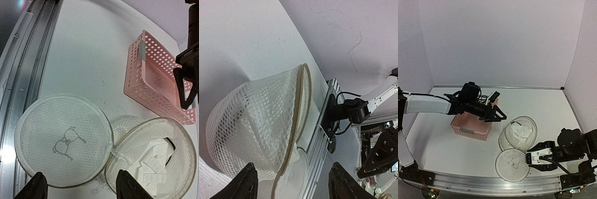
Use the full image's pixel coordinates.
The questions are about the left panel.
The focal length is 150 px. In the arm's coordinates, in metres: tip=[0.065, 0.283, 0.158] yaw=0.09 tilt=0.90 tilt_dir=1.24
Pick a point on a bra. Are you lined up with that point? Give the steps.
Bra: pixel (149, 167)
Going straight down, the gripper lands at: (38, 164)
Gap right in the image ≈ 0.185 m
Gap up in the image ≈ -0.013 m
Image right, in the arm's axes = (cos(yaw), sin(yaw)) = (cos(0.09), sin(0.09)) = (0.996, 0.090)
Image up, in the arm's axes = (-sin(yaw), cos(yaw)) = (-0.090, 0.996)
Move = gap right · image right + gap up · image up = 0.185 · (0.996, 0.090) + (-0.013) · (-0.090, 0.996) = (0.185, 0.004) m
Target = tip + move = (0.065, 0.283) + (0.185, 0.004) = (0.250, 0.287) m
Length of the move = √(0.185² + 0.004²) = 0.185 m
Lined up (within 0.02 m)? 0.185 ≥ 0.02, so no
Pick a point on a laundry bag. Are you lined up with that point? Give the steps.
Laundry bag: pixel (62, 141)
Going straight down, the gripper lands at: (38, 164)
Gap right in the image ≈ 0.038 m
Gap up in the image ≈ 0.042 m
Image right, in the arm's axes = (cos(yaw), sin(yaw)) = (cos(0.09), sin(0.09)) = (0.996, 0.090)
Image up, in the arm's axes = (-sin(yaw), cos(yaw)) = (-0.090, 0.996)
Move = gap right · image right + gap up · image up = 0.038 · (0.996, 0.090) + 0.042 · (-0.090, 0.996) = (0.034, 0.045) m
Target = tip + move = (0.065, 0.283) + (0.034, 0.045) = (0.099, 0.328) m
Length of the move = √(0.034² + 0.045²) = 0.056 m
Lined up (within 0.02 m)? 0.056 ≥ 0.02, so no
